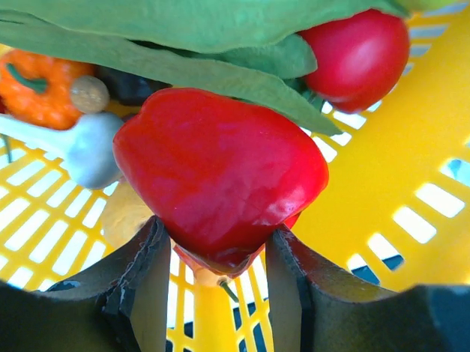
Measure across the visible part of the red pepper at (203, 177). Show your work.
Physical size ≈ 6.5 cm
Edges: (159, 218), (274, 112)
Size in pixels = √((274 − 159)² + (218 − 112)²) = 156 px
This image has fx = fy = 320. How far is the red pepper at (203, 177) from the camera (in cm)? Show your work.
Distance from the camera = focal length × physical size ÷ size in pixels = 320 × 6.5 ÷ 156 = 13.3 cm
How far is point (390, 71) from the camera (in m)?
0.19
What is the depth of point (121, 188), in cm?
22.6
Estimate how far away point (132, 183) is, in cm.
14.0
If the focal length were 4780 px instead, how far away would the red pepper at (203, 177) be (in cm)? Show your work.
Distance from the camera = focal length × physical size ÷ size in pixels = 4780 × 6.5 ÷ 156 = 199.2 cm
